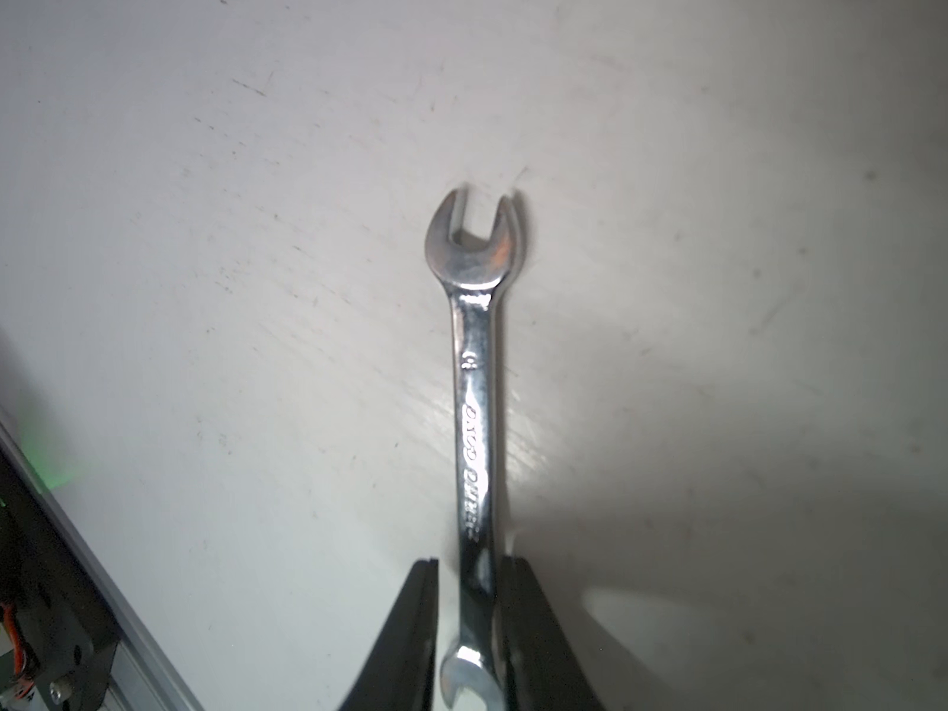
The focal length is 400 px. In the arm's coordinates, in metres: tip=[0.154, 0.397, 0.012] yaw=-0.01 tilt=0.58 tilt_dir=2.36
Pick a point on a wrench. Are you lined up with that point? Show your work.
Wrench: at (473, 270)
Where the gripper would land: (464, 580)
Offset right in the picture ≈ 0.004 m
Offset up in the picture ≈ 0.068 m
Picture right, in the arm's axes = (cos(yaw), sin(yaw)) = (cos(-0.01), sin(-0.01)) = (1.000, -0.010)
Picture up, in the arm's axes = (-sin(yaw), cos(yaw)) = (0.010, 1.000)
Move = offset right × picture right + offset up × picture up = 0.004 × (1.000, -0.010) + 0.068 × (0.010, 1.000) = (0.005, 0.068) m
Goal = tip + move = (0.154, 0.397) + (0.005, 0.068) = (0.159, 0.465) m
Distance to move = √(0.005² + 0.068²) = 0.068 m
Lined up (within 0.02 m)? 0.068 ≥ 0.02, so no
